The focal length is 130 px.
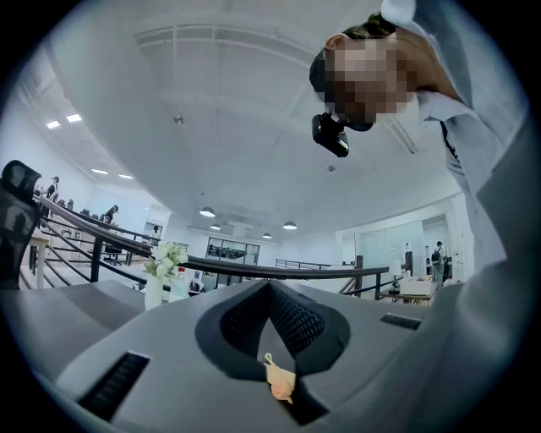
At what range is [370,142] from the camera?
7.077 feet

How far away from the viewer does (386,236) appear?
368.4 cm

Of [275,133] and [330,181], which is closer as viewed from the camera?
[275,133]

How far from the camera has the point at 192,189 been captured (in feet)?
15.267

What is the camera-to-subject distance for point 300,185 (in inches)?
162.78

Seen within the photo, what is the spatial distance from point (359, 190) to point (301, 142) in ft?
7.256

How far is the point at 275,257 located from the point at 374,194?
594.9cm

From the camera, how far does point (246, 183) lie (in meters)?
4.376

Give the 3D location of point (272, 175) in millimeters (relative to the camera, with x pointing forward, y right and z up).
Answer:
(3844, 70, 1248)

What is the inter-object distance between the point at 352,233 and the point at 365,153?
11.770 feet

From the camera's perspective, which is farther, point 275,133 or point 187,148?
point 187,148

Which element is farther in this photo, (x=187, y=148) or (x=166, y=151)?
(x=187, y=148)

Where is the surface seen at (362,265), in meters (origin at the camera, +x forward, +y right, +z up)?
(2.934, 2.525, -1.364)

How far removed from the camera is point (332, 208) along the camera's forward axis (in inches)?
164.87

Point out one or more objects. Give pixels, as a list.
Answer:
- small orange scrap [281, 384]

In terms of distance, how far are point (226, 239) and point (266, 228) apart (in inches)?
95.26

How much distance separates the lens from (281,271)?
33.31 inches

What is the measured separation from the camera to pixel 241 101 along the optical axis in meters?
1.837
